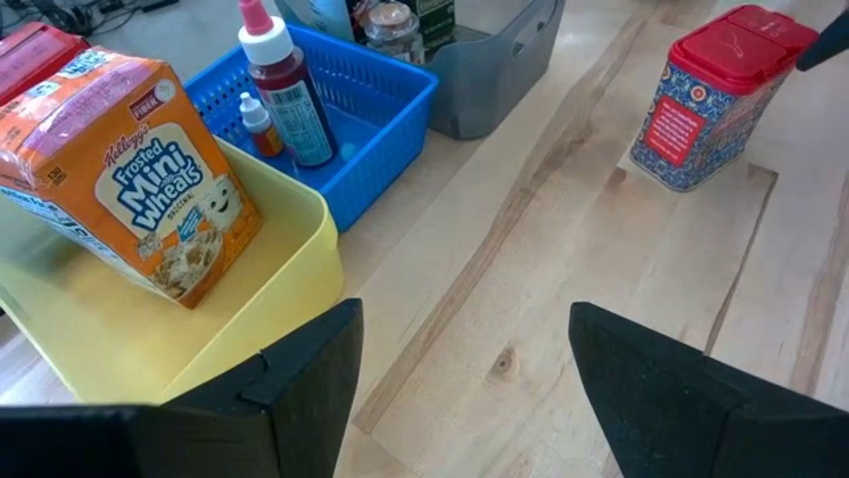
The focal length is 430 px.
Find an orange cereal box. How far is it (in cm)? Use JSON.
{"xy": [146, 186], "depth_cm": 19.9}
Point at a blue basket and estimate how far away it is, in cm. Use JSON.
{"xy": [378, 100], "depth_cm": 30.3}
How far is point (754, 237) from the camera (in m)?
0.24
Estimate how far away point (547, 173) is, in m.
0.29
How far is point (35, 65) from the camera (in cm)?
18.9
